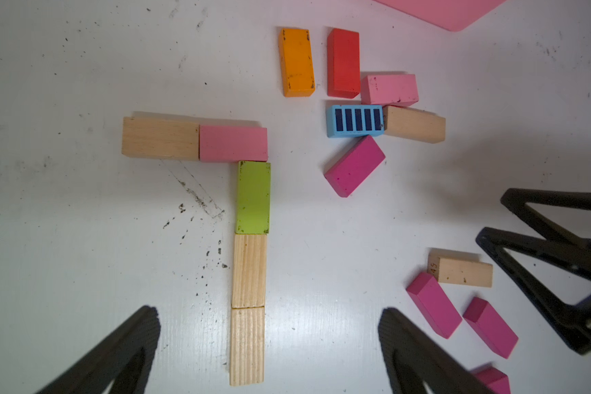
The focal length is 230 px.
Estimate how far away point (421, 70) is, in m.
0.26
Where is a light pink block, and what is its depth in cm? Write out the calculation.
Pixel: (227, 143)
Edge pixels: (199, 143), (267, 143)
Span in pixels = 267 − 199 = 68 px
Real span ≈ 5.9 cm
Distance from the camera = focal length × real span ÷ span in pixels = 230 × 5.9 ÷ 68 = 20.0 cm
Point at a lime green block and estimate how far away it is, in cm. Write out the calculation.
Pixel: (254, 171)
Edge pixels: (237, 197), (269, 198)
Span in pixels = √((269 − 237)² + (198 − 197)²) = 32 px
Real span ≈ 2.9 cm
Distance from the camera = focal length × real span ÷ span in pixels = 230 × 2.9 ÷ 32 = 20.8 cm
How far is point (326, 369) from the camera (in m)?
0.22
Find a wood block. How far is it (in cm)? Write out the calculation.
Pixel: (154, 137)
Edge pixels: (122, 136), (198, 141)
Span in pixels = √((198 − 122)² + (141 − 136)²) = 76 px
Real span ≈ 5.9 cm
Distance from the camera = focal length × real span ÷ span in pixels = 230 × 5.9 ÷ 76 = 17.9 cm
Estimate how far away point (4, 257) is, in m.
0.17
